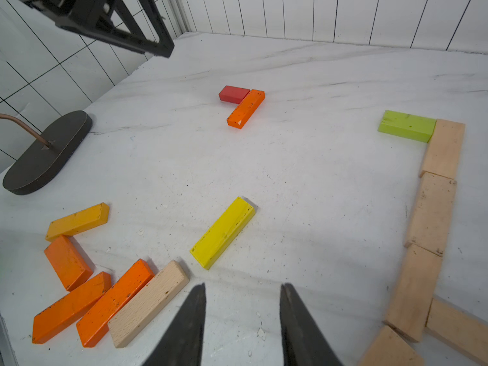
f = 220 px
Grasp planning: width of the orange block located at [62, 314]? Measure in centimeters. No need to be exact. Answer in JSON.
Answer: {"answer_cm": 3}
